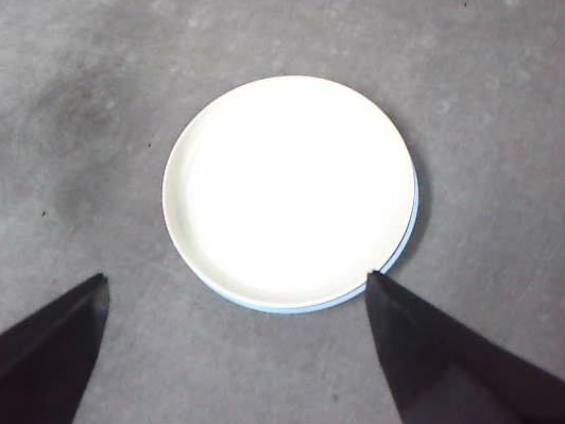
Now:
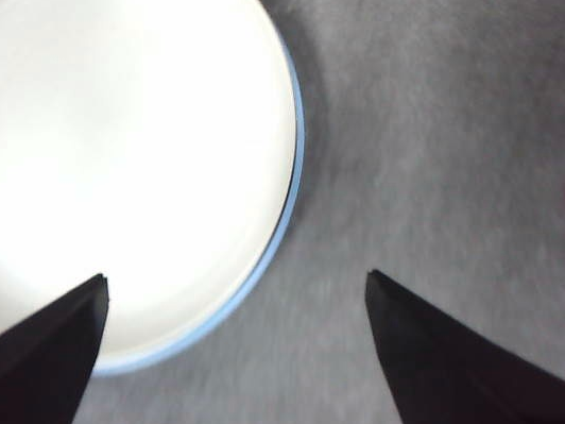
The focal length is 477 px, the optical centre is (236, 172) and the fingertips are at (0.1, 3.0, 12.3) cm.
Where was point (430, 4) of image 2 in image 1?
[499, 154]
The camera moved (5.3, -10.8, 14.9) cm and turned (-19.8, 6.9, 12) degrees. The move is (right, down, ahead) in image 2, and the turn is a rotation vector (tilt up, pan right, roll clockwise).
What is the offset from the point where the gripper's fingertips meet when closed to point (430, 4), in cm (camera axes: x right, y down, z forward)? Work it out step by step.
Same point in image 1: (499, 154)
Lens distortion: small
Corrected for the turn = (499, 154) rotated by (19.8, -6.9, -12) degrees = (422, -66)
Disparity in y = -66 - 4 = -70 px
Pixels from centre = -66 - 172 = -238 px
Depth = (focal length * move down - pixels from centre * move ahead) / disparity = (477 * (-10.8) - (-238) * 14.9) / (-70) = (-5151.6 - (-3546.2)) / (-70) = -1605.4 / (-70) = 22.9 cm
Right of the camera = (x - centre x) * depth / focal length = (430 - 236) * 22.9 / 477 = 9.3 cm
Down from the camera = (y - centre y) * depth / focal length = (4 - 172) * 22.9 / 477 = -8.1 cm
Offset = (right, down, depth) - fingertips = (9.3, -8.1, 22.9) - (0.1, 3.0, 12.3) = (9.2, -11.1, 10.6) cm
Between the fingers? no
